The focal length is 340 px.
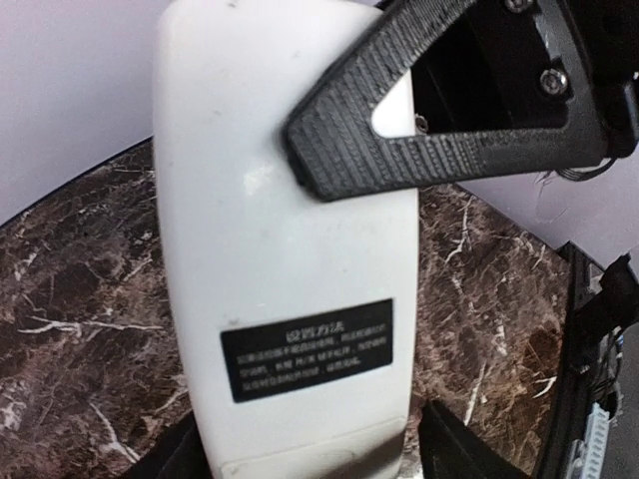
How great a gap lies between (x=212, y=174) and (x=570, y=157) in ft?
0.250

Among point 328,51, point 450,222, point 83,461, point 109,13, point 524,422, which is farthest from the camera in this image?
point 450,222

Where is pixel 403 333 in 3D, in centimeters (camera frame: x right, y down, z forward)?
(2.0, 2.0, 7.2)

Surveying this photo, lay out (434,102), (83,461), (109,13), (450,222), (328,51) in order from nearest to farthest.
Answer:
(328,51) → (434,102) → (83,461) → (109,13) → (450,222)

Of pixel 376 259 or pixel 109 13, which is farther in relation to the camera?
pixel 109 13

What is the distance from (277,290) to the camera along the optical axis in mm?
61

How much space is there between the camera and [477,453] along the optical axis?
6.4cm

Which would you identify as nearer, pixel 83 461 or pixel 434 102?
pixel 434 102

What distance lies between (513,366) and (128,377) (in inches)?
17.14

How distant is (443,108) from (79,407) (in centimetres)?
35.4

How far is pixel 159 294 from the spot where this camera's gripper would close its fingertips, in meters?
0.296

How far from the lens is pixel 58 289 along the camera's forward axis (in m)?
0.309

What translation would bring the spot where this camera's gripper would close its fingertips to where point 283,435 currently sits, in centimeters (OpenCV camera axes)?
(-0.9, -1.1, -2.5)

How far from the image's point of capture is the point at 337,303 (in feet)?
0.214

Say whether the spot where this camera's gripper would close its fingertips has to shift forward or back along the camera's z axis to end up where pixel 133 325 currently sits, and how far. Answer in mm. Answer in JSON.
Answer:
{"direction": "forward", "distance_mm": 217}

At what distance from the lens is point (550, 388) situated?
0.343 meters

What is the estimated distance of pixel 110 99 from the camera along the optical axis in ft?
1.397

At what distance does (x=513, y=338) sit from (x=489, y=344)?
0.047 meters

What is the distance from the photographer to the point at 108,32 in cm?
35.6

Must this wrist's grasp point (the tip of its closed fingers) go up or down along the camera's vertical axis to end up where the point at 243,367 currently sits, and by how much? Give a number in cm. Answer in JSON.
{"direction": "up", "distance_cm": 3.0}

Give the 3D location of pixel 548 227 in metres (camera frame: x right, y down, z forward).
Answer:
(0.484, -0.028, 0.584)

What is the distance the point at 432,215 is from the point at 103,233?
1.551ft

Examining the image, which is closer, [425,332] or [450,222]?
[425,332]

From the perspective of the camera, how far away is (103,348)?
0.933 ft

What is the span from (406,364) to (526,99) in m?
0.070

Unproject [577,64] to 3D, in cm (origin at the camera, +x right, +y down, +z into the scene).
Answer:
(6.2, -4.1, 5.6)

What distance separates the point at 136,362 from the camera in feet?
0.936
